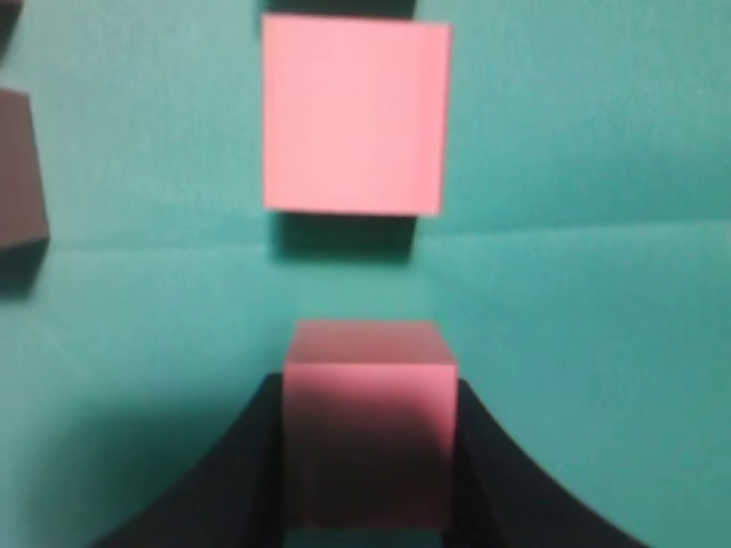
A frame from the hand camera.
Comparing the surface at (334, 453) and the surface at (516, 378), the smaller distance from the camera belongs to the surface at (334, 453).
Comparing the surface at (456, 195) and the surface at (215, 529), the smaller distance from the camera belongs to the surface at (215, 529).
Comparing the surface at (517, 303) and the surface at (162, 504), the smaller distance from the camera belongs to the surface at (162, 504).
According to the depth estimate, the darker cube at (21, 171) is 0.112 metres from the camera.
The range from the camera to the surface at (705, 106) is 0.123 metres.
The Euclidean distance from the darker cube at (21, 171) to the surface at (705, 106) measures 0.143 metres.
